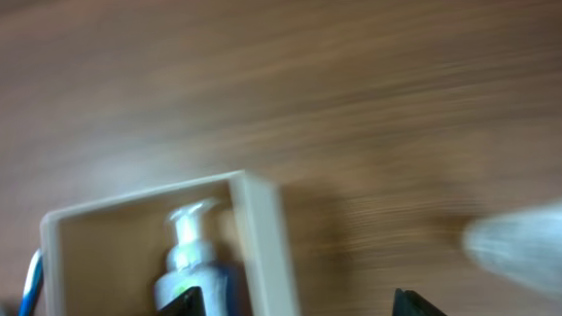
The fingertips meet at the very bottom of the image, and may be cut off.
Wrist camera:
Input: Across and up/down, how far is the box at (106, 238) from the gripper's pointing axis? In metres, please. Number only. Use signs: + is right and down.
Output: [-0.21, 0.12]
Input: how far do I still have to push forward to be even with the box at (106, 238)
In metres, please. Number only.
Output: 0.21
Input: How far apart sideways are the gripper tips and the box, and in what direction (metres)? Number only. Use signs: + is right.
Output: -0.21
